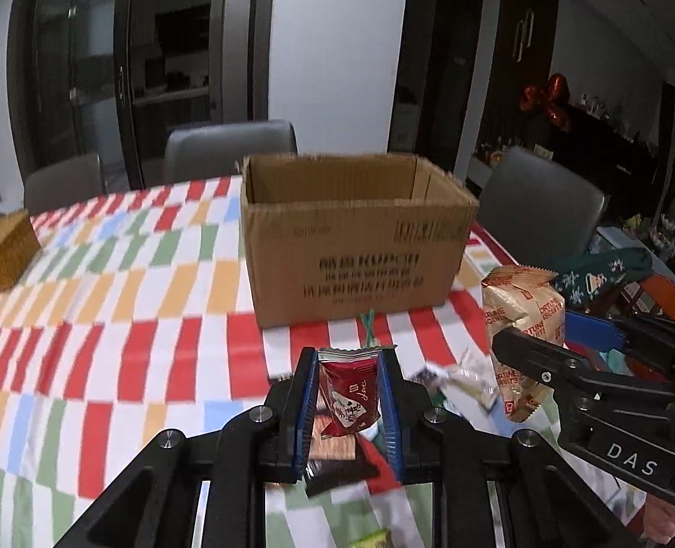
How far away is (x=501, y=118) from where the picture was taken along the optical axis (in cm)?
210.7

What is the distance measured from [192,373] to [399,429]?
271 millimetres

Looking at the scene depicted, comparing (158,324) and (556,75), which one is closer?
(158,324)

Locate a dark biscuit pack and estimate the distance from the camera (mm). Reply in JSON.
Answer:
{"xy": [339, 459], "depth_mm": 214}

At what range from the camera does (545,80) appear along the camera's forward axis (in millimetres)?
1847

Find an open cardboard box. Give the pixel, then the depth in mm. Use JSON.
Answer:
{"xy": [351, 240], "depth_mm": 278}

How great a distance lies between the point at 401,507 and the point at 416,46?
3.858 meters

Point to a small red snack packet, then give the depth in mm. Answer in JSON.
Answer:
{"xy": [351, 397], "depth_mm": 123}

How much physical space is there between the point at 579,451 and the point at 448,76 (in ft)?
11.175

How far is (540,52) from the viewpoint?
5.500ft

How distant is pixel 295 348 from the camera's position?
0.318 metres

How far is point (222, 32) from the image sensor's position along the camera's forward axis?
1.112m

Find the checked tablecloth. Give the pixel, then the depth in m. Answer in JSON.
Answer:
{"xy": [101, 314], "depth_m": 0.324}

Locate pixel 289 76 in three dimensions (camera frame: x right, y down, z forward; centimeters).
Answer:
(-21.9, -87.4, 115.2)

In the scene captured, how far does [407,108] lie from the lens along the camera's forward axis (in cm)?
310.2

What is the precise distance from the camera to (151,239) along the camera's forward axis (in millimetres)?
465

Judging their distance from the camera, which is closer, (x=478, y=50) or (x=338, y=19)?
(x=338, y=19)

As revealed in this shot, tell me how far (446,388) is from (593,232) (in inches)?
25.24

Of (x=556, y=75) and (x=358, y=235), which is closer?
(x=358, y=235)

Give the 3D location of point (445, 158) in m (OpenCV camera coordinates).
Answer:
(1.100, -1.189, 2.866)

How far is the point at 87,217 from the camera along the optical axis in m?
0.530
